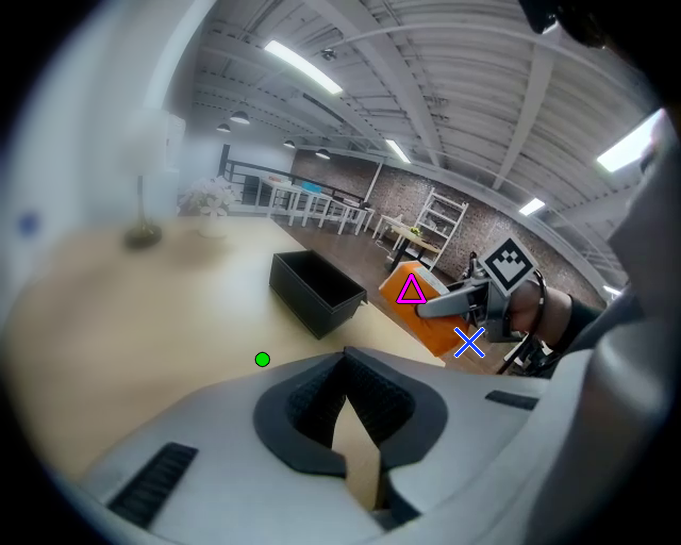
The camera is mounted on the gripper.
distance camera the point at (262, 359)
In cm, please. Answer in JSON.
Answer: {"answer_cm": 23.7}
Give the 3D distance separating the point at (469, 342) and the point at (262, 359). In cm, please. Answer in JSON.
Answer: {"answer_cm": 283.9}
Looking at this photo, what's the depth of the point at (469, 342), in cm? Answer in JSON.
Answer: {"answer_cm": 195.5}
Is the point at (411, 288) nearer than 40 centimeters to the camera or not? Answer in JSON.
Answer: {"answer": true}
